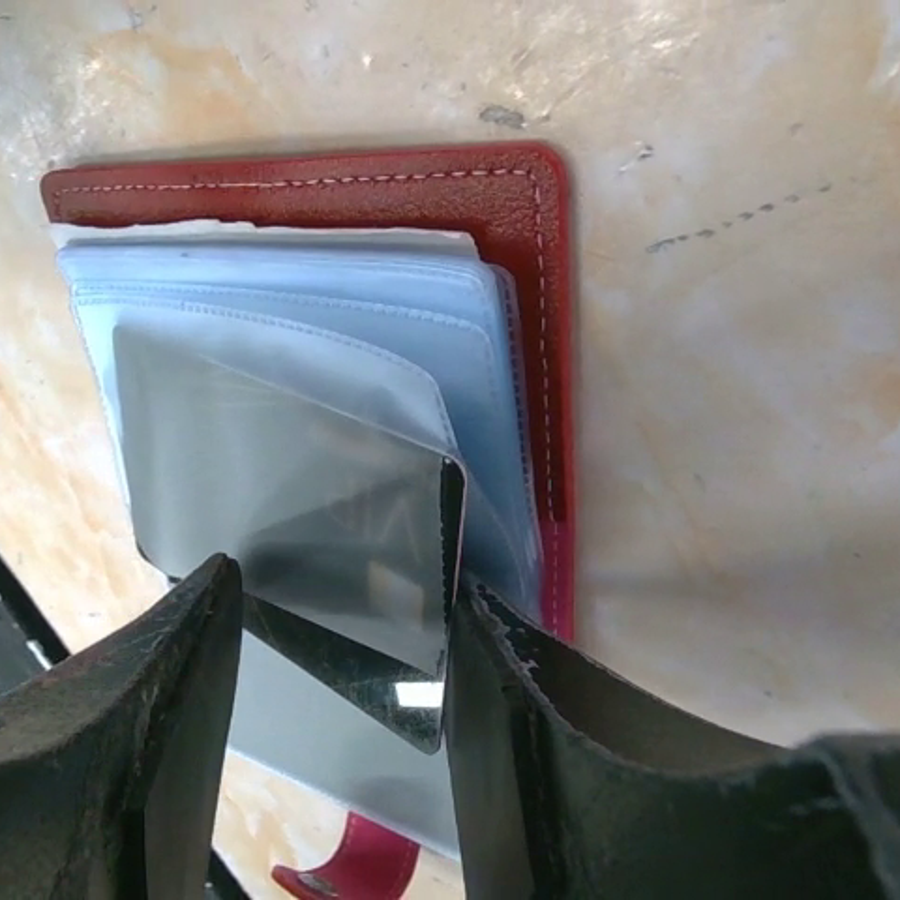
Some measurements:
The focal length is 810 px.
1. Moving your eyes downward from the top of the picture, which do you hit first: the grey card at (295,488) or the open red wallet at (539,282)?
the open red wallet
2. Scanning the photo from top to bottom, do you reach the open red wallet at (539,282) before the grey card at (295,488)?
yes
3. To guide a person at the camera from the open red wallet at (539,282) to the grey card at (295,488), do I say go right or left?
left
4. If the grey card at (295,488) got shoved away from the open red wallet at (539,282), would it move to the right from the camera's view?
no
